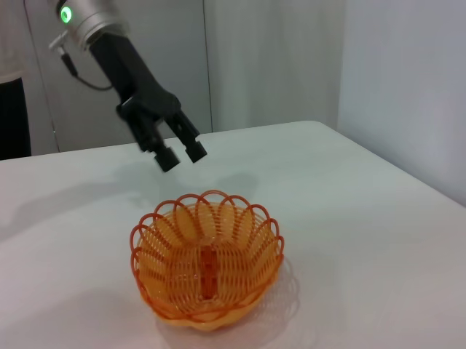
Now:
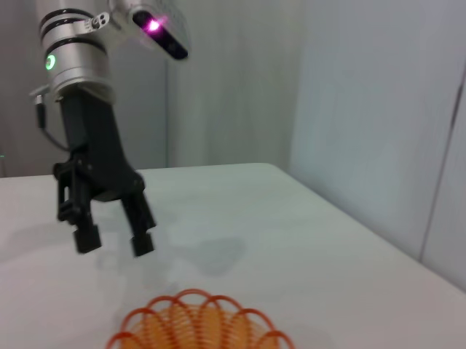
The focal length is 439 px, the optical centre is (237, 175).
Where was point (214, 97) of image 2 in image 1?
[254, 57]
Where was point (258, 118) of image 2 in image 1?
[301, 77]
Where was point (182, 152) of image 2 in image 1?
[225, 117]
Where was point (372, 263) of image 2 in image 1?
[431, 225]
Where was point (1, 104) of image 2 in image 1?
[48, 81]
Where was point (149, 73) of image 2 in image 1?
[188, 38]
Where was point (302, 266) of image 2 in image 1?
[354, 231]
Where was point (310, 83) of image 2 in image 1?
[356, 33]
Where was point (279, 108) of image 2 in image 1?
[323, 64]
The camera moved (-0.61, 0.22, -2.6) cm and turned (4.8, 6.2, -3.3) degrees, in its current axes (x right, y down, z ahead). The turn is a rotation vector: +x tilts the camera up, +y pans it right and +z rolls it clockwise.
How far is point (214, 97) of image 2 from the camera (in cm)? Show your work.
In image 1: (254, 57)
Lens distortion: small
Without the rotation = (254, 57) rotated by (-4.8, -6.2, 3.3) degrees = (212, 95)
Disparity in x = 212 - 214 = -2 px, too small to triangulate
Estimated depth ≈ 145.7 cm
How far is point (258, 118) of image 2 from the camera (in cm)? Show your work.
In image 1: (301, 77)
Lens distortion: small
Without the rotation = (301, 77) rotated by (-4.8, -6.2, 3.3) degrees = (257, 118)
Disparity in x = 257 - 258 = -1 px, too small to triangulate
Estimated depth ≈ 117.6 cm
